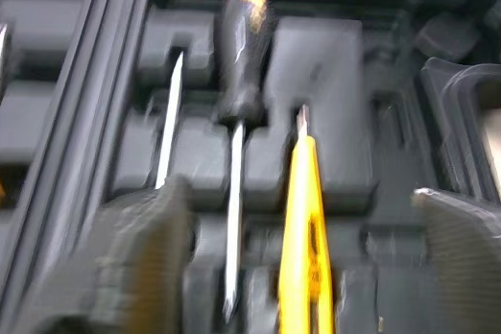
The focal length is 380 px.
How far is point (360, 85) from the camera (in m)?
0.157
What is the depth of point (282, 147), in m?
0.138
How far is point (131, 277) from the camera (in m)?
0.062
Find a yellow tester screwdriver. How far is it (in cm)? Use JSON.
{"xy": [307, 296], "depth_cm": 10.3}
